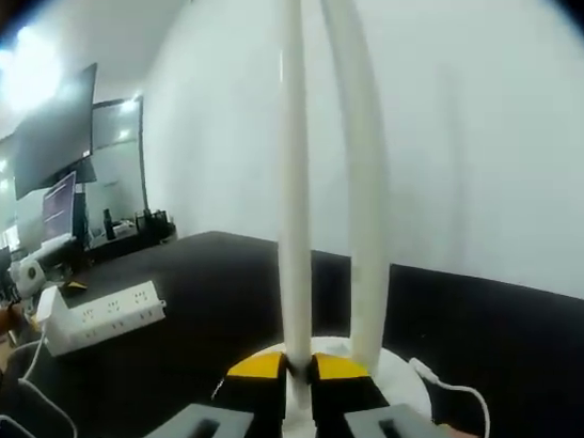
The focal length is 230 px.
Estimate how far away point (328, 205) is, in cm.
44.1
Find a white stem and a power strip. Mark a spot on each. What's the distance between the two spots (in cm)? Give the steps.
White stem: at (293, 240), depth ≈ 8.7 cm
Power strip: at (129, 304), depth ≈ 22.8 cm
Gap across the image ≈ 23.0 cm
Depth gap = 22.8 − 8.7 = 14.1 cm
Straight-line distance = √(gap across the image² + depth gap²) = √(23.0² + 14.1²) = 27.0 cm
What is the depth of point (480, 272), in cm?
25.9
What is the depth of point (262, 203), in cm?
59.9
